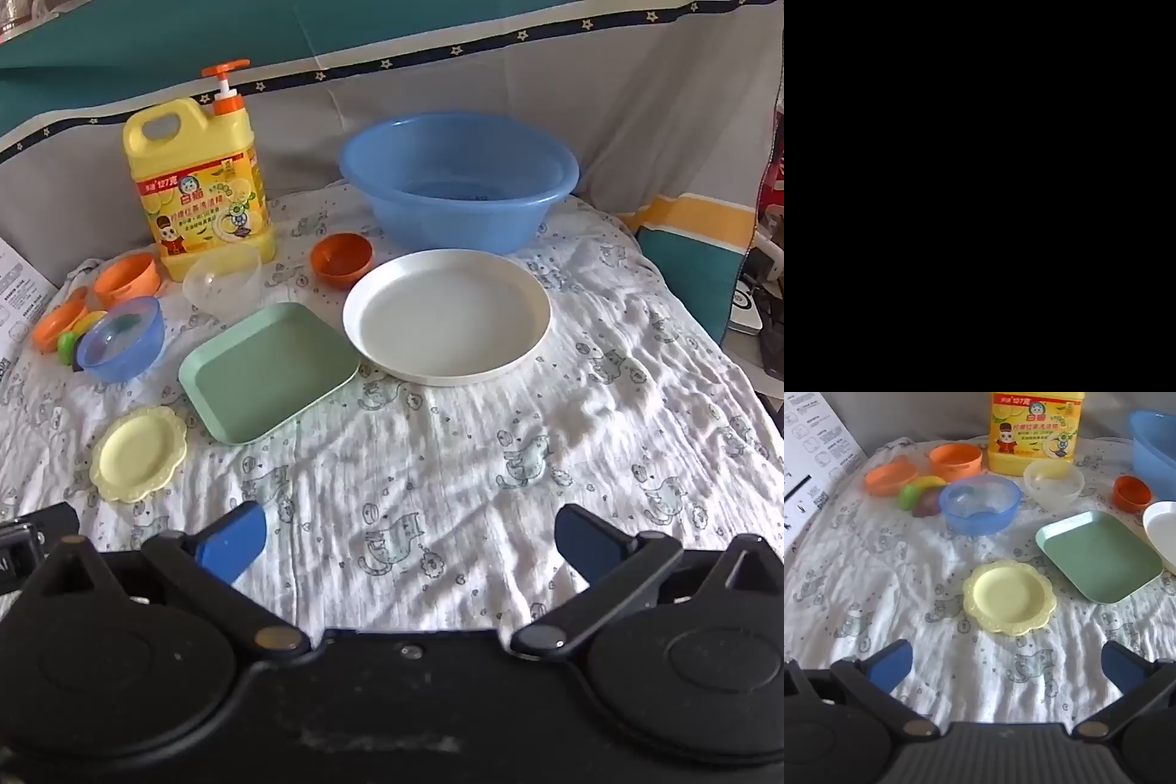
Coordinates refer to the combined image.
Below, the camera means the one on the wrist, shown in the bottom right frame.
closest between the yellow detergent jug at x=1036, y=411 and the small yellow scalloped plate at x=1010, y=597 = the small yellow scalloped plate
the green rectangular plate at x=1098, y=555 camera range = 357mm
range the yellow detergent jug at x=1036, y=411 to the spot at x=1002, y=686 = 390mm
